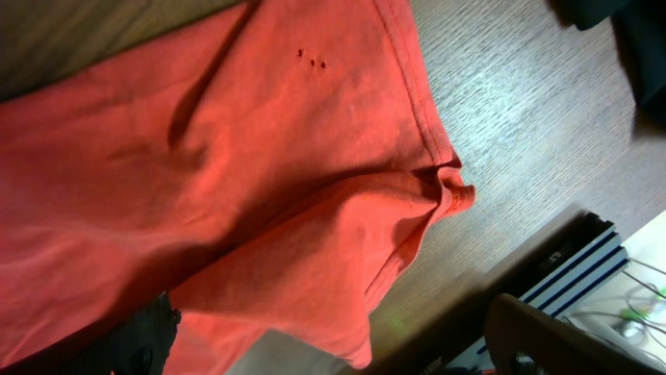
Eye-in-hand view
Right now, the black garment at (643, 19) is 27.4 cm from the gripper tips.
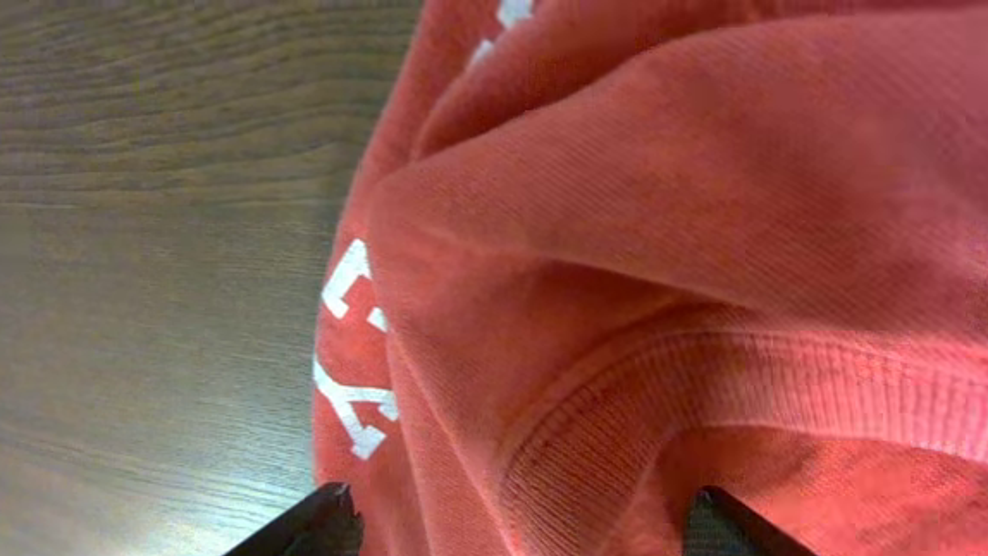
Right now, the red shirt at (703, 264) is 5.1 cm from the gripper tips.
